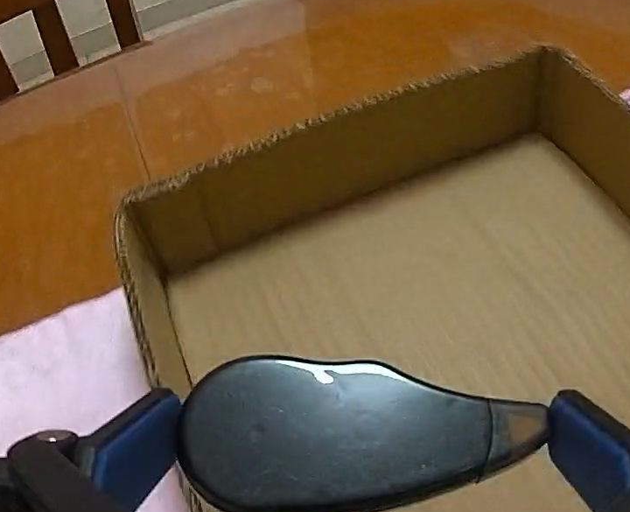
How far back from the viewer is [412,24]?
1.603ft

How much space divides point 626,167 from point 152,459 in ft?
0.923

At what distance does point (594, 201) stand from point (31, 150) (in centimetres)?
38.7

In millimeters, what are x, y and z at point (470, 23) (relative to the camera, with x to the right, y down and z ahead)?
(121, -184, 482)

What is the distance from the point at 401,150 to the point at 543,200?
84mm

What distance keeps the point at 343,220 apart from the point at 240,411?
22.6 centimetres

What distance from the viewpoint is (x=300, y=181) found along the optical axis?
0.336 m

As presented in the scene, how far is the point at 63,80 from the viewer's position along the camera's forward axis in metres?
0.505

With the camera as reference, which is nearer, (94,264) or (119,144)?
(94,264)

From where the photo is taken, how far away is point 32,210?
40.9cm

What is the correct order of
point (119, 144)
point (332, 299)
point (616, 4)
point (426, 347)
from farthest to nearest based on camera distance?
point (616, 4) > point (119, 144) > point (332, 299) > point (426, 347)

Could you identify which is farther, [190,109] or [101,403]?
[190,109]

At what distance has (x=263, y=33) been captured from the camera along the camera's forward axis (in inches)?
19.89

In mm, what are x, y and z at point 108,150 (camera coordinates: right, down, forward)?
(-145, -73, 437)

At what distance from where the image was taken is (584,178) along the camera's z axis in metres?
0.346

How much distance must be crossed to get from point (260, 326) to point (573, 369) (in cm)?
14.9

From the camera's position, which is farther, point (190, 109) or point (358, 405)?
point (190, 109)

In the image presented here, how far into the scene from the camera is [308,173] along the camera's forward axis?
0.334 meters

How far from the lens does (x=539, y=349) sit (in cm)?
28.3

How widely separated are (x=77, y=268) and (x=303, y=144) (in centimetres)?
15.8

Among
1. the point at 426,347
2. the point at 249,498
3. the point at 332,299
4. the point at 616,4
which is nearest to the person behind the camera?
the point at 249,498

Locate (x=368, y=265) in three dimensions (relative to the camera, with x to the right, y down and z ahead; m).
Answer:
(0.027, 0.005, 0.331)

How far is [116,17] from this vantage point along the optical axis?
0.699m
